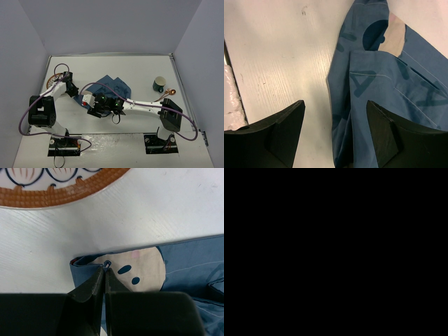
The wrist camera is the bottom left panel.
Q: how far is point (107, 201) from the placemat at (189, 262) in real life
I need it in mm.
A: around 159 millimetres
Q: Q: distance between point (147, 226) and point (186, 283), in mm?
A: around 141 millimetres
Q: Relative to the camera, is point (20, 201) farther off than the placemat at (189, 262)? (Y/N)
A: N
